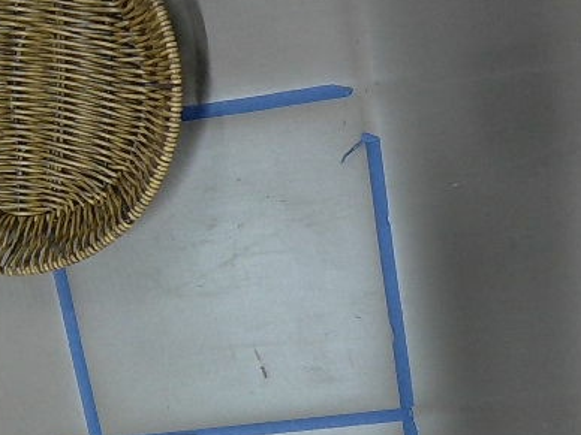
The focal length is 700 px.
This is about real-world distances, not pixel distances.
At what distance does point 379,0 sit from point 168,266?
23.6 cm

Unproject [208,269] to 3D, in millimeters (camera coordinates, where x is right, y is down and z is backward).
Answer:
(-58, 38, -508)

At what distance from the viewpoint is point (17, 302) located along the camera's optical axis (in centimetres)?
53.5

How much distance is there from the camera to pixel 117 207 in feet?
1.58

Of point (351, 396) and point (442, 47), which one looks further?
point (351, 396)

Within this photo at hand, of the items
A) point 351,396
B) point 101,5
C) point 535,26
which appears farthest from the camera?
point 351,396

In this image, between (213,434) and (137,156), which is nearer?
(137,156)

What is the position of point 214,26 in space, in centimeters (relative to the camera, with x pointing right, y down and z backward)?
(-4.9, -12.7, -47.0)

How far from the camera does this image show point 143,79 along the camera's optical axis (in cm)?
47.6

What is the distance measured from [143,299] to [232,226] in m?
0.09

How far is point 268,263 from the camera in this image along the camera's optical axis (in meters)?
0.50

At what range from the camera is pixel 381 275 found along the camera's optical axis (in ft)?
1.61

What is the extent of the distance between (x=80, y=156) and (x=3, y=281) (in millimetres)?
117

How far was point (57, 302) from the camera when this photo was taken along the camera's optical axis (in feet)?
1.74

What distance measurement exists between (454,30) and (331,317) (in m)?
0.21

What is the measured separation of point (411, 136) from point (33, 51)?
26.0 centimetres

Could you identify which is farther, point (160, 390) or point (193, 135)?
point (160, 390)

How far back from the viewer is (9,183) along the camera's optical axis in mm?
509

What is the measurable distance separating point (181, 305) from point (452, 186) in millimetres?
213

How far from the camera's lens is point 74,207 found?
0.51 m

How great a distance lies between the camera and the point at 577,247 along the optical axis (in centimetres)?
46.3

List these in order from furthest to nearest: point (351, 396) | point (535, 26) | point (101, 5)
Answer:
point (351, 396) → point (101, 5) → point (535, 26)

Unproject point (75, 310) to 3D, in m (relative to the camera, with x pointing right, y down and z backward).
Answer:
(-0.158, 0.069, -0.530)
